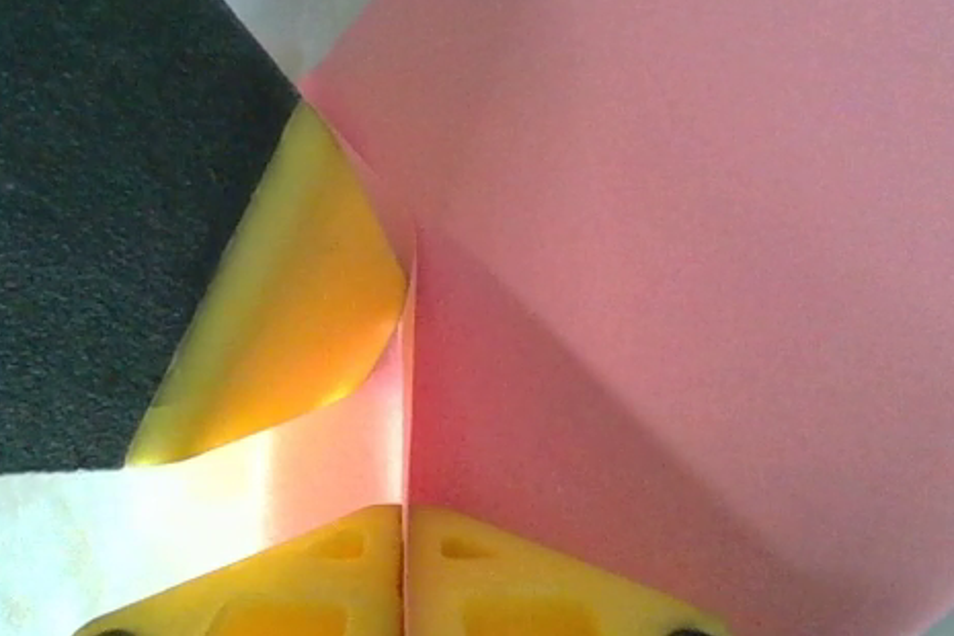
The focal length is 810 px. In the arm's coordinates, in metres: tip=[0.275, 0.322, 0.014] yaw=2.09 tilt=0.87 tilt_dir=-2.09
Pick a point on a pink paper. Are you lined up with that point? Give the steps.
Pink paper: at (702, 89)
Spot straight below the gripper: (429, 544)
Error right in the image ≈ 0.037 m
Error up in the image ≈ 0.050 m
Image right, in the arm's axes = (cos(yaw), sin(yaw)) = (cos(2.09), sin(2.09)) = (-0.496, 0.868)
Image up, in the arm's axes = (-sin(yaw), cos(yaw)) = (-0.868, -0.496)
Move = error right × image right + error up × image up = 0.037 × (-0.496, 0.868) + 0.050 × (-0.868, -0.496) = (-0.062, 0.007) m
Goal = tip + move = (0.275, 0.322) + (-0.062, 0.007) = (0.213, 0.329) m
Length of the move = √((-0.062)² + 0.007²) = 0.062 m
Lined up (within 0.02 m)? 0.062 ≥ 0.02, so no
